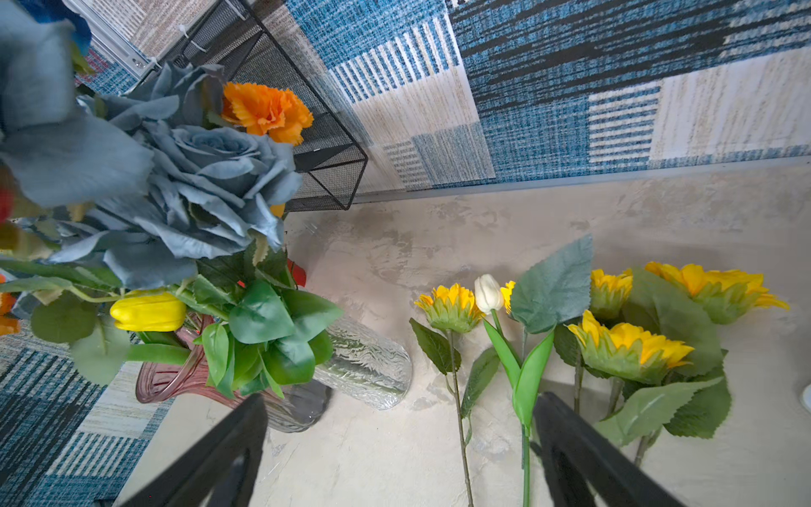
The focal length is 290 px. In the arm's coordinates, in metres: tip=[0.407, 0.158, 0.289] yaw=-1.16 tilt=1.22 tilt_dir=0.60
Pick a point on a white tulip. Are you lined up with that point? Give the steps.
White tulip: at (488, 293)
Spot straight below the gripper: (529, 479)
Gap right in the picture ≈ 0.007 m (as if seen from straight overhead; perspective puts the point's pixel left of the landing spot)
Gap up in the picture ≈ 0.165 m
Picture right, in the arm's axes = (cos(yaw), sin(yaw)) = (cos(-1.16), sin(-1.16)) = (0.399, -0.917)
Picture up, in the arm's axes = (-sin(yaw), cos(yaw)) = (0.917, 0.399)
Move = gap right · picture right + gap up · picture up = 0.007 · (0.399, -0.917) + 0.165 · (0.917, 0.399) = (0.154, 0.059) m
New position = tip + move = (0.407, 0.158) + (0.154, 0.059) = (0.561, 0.217) m
Distance to move = √(0.154² + 0.059²) = 0.165 m
Lined up (within 0.02 m)? 0.165 ≥ 0.02, so no
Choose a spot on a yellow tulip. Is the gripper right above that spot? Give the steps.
Yellow tulip: at (149, 312)
Spot straight below the gripper: (529, 479)
Gap right in the picture ≈ -0.208 m
Gap up in the picture ≈ 0.082 m
Picture right, in the arm's axes = (cos(yaw), sin(yaw)) = (cos(-1.16), sin(-1.16)) = (0.399, -0.917)
Picture up, in the arm's axes = (-sin(yaw), cos(yaw)) = (0.917, 0.399)
Move = gap right · picture right + gap up · picture up = -0.208 · (0.399, -0.917) + 0.082 · (0.917, 0.399) = (-0.008, 0.223) m
New position = tip + move = (0.407, 0.158) + (-0.008, 0.223) = (0.399, 0.381) m
Distance to move = √((-0.008)² + 0.223²) = 0.223 m
Lined up (within 0.02 m)? 0.223 ≥ 0.02, so no
